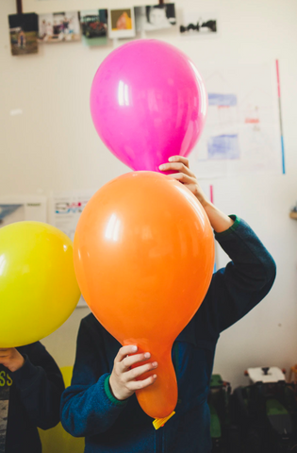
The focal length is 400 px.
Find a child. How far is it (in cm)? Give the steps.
Pixel: (191, 351)
Opposite edges: (98, 450), (251, 229)
Span in the image = sqrt((251 - 98)^2 + (450 - 229)^2) = 269 px
Real span: about 51.2 cm
Distance = focal length * real span / span in the image = 400 * 51.2 / 269 = 76.1 cm
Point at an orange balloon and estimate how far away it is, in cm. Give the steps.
Pixel: (145, 268)
Opposite edges: (136, 172), (158, 417)
Span in the image = sqrt((158 - 136)^2 + (417 - 172)^2) = 246 px
Real span: about 33.5 cm
Distance = focal length * real span / span in the image = 400 * 33.5 / 246 = 54.5 cm
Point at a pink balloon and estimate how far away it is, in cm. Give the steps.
Pixel: (148, 103)
Opposite edges: (143, 40), (153, 170)
Span in the image = sqrt((153 - 143)^2 + (170 - 40)^2) = 130 px
Real span: about 21.9 cm
Distance = focal length * real span / span in the image = 400 * 21.9 / 130 = 67.4 cm
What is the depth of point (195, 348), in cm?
80.3
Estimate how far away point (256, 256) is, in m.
0.739
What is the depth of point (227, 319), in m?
0.833
